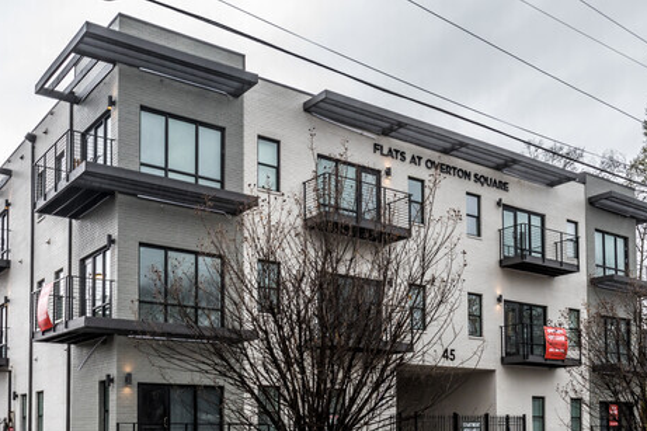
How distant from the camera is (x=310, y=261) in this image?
7.36 metres

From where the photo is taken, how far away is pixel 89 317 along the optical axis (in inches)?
845

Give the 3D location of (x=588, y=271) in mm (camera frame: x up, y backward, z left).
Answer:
(-2347, -35458, -11085)

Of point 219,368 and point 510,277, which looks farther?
point 510,277

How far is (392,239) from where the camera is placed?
8606mm

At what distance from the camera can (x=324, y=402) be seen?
7.00 m

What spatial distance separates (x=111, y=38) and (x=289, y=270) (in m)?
16.0

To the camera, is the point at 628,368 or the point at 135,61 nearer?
the point at 628,368

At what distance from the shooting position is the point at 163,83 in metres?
24.0

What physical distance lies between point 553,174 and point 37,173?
63.5ft

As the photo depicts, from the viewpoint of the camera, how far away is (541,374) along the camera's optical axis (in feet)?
108

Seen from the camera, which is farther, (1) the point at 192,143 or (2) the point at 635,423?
(1) the point at 192,143

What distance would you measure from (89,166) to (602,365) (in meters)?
13.3

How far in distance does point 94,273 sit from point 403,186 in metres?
10.8

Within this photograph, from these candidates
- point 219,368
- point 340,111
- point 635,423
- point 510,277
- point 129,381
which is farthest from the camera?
point 510,277

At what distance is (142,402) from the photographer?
22.6m

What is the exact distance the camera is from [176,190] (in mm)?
22701

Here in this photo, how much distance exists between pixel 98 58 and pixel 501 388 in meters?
18.4

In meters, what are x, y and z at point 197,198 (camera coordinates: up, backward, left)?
(0.46, -23.35, 3.46)

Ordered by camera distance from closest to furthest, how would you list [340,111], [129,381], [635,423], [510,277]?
[635,423] < [129,381] < [340,111] < [510,277]

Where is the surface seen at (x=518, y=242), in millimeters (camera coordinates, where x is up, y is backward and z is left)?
(-1026, -32635, -7493)

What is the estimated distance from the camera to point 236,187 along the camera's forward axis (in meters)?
24.7

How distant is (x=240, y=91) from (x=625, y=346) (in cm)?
1529
